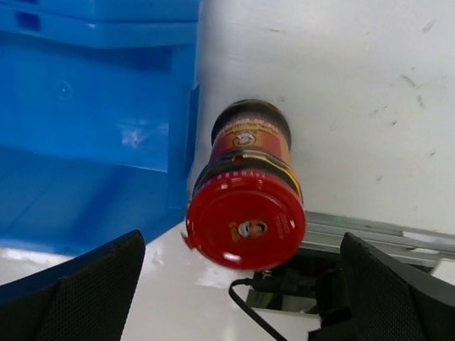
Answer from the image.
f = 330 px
Can I get the width of the red cap? Measure in millimetres.
=> That'd be about 63 mm.
Estimate how far from the lens the blue bin at pixel (x=90, y=113) is. Measure in millimetres.
=> Estimated at 282 mm.
distance the red cap at pixel (x=244, y=218) and the blue bin at pixel (x=90, y=113)
Measure in millimetres.
=> Estimated: 192 mm.
